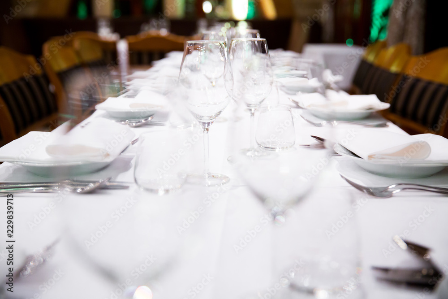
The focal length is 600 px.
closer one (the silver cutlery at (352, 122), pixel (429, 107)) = silver cutlery at (352, 122)
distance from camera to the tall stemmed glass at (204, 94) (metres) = 0.927
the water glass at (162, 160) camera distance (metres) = 0.789
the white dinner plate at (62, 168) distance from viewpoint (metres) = 0.933
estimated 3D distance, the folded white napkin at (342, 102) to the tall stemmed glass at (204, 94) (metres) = 0.561
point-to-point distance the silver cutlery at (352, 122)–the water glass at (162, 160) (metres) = 0.626
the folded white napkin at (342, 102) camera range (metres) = 1.396
